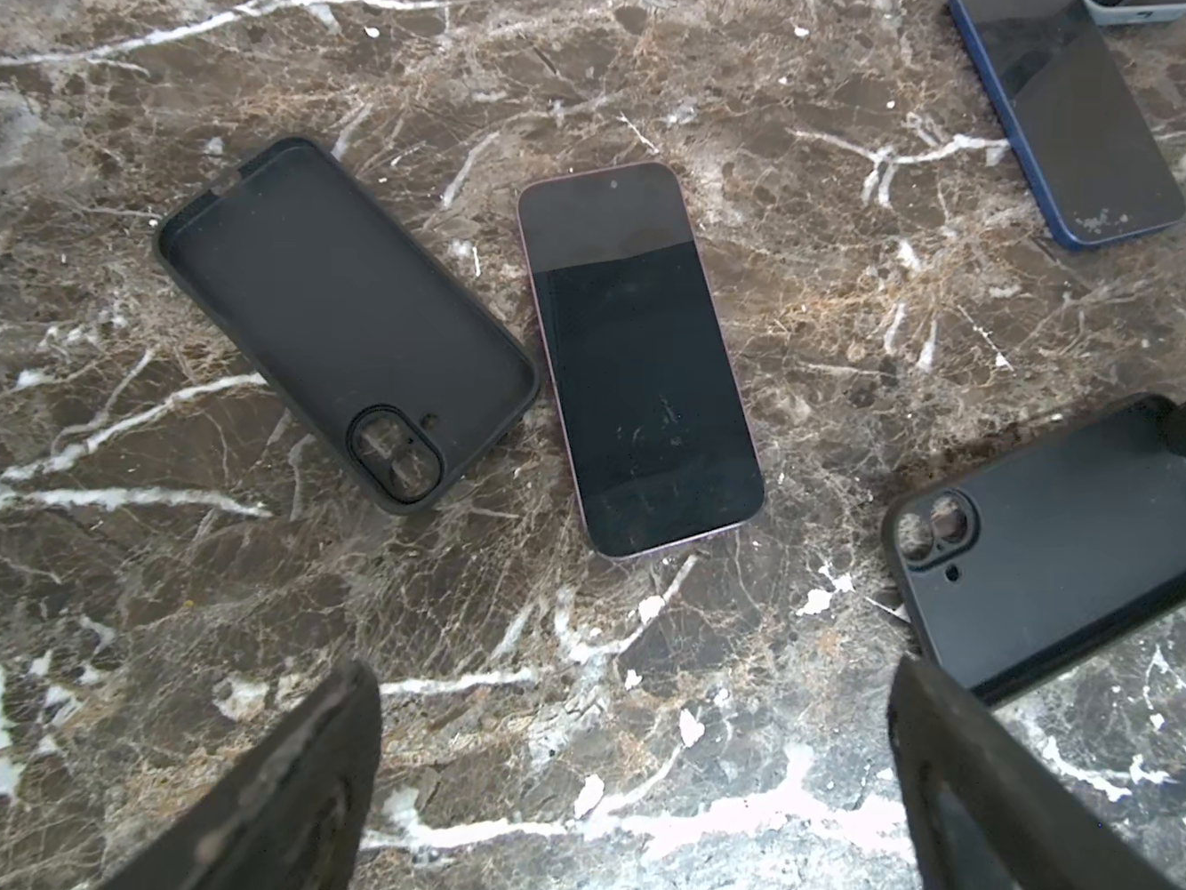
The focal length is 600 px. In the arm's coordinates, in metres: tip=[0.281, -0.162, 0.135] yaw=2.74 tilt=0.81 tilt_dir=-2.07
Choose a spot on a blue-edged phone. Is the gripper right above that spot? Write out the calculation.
Blue-edged phone: pixel (1069, 102)
Where the gripper would land: (594, 639)
Gap right in the picture ≈ 0.233 m
Gap up in the picture ≈ 0.226 m
Picture right, in the arm's axes = (cos(yaw), sin(yaw)) = (cos(2.74), sin(2.74)) = (-0.920, 0.391)
Picture up, in the arm's axes = (-sin(yaw), cos(yaw)) = (-0.391, -0.920)
Move = gap right × picture right + gap up × picture up = 0.233 × (-0.920, 0.391) + 0.226 × (-0.391, -0.920) = (-0.303, -0.117) m
Goal = tip + move = (0.281, -0.162) + (-0.303, -0.117) = (-0.022, -0.279) m
Length of the move = √((-0.303)² + (-0.117)²) = 0.325 m
Lined up (within 0.02 m)? 0.325 ≥ 0.02, so no
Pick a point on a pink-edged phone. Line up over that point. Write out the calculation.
Pink-edged phone: pixel (641, 362)
Where the gripper would land: (594, 639)
Gap right in the picture ≈ 0.018 m
Gap up in the picture ≈ 0.094 m
Picture right, in the arm's axes = (cos(yaw), sin(yaw)) = (cos(2.74), sin(2.74)) = (-0.920, 0.391)
Picture up, in the arm's axes = (-sin(yaw), cos(yaw)) = (-0.391, -0.920)
Move = gap right × picture right + gap up × picture up = 0.018 × (-0.920, 0.391) + 0.094 × (-0.391, -0.920) = (-0.053, -0.079) m
Goal = tip + move = (0.281, -0.162) + (-0.053, -0.079) = (0.228, -0.241) m
Length of the move = √((-0.053)² + (-0.079)²) = 0.095 m
Lined up already (within 0.02 m)? 0.095 ≥ 0.02, so no
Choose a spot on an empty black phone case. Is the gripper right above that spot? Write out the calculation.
Empty black phone case: pixel (345, 324)
Where the gripper would land: (594, 639)
Gap right in the picture ≈ -0.099 m
Gap up in the picture ≈ 0.108 m
Picture right, in the arm's axes = (cos(yaw), sin(yaw)) = (cos(2.74), sin(2.74)) = (-0.920, 0.391)
Picture up, in the arm's axes = (-sin(yaw), cos(yaw)) = (-0.391, -0.920)
Move = gap right × picture right + gap up × picture up = -0.099 × (-0.920, 0.391) + 0.108 × (-0.391, -0.920) = (0.049, -0.138) m
Goal = tip + move = (0.281, -0.162) + (0.049, -0.138) = (0.330, -0.300) m
Length of the move = √(0.049² + (-0.138)²) = 0.146 m
Lined up (within 0.02 m)? 0.146 ≥ 0.02, so no
